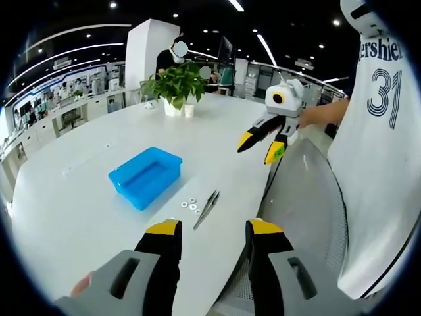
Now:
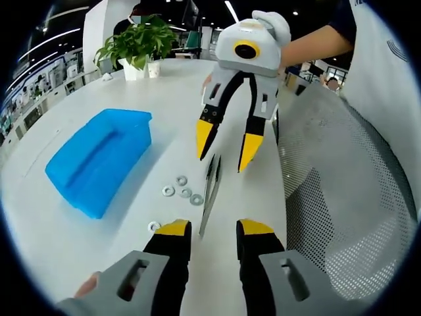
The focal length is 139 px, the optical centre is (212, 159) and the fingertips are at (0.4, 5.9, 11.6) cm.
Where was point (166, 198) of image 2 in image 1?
[182, 208]
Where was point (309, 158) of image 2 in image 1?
[285, 202]
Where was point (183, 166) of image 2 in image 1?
[196, 193]
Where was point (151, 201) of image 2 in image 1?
[174, 208]
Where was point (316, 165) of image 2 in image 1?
[288, 207]
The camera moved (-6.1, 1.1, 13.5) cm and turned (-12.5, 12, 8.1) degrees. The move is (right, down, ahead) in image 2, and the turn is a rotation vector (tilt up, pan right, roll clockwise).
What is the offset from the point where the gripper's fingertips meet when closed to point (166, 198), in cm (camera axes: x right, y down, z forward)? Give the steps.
Match in image 1: (182, 208)
Lens distortion: too large to triangulate
Estimated depth ≈ 15.5 cm
Right of the camera ≈ -5.5 cm
Down from the camera ≈ 4.7 cm
Offset = (right, down, depth) − fingertips = (-5.5, 4.7, 15.5) − (0.4, 5.9, 11.6) = (-5.9, -1.2, 3.9) cm
Would the fingertips close on that exact spot? no
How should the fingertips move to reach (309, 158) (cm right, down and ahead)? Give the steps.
Match in image 1: (285, 202)
Lens distortion: too large to triangulate
Estimated depth ≈ 20.3 cm
Right of the camera ≈ 17.2 cm
Down from the camera ≈ 0.0 cm
Offset = (right, down, depth) − fingertips = (17.2, 0.0, 20.3) − (0.4, 5.9, 11.6) = (16.8, -5.9, 8.7) cm
Would the fingertips close on that exact spot? no
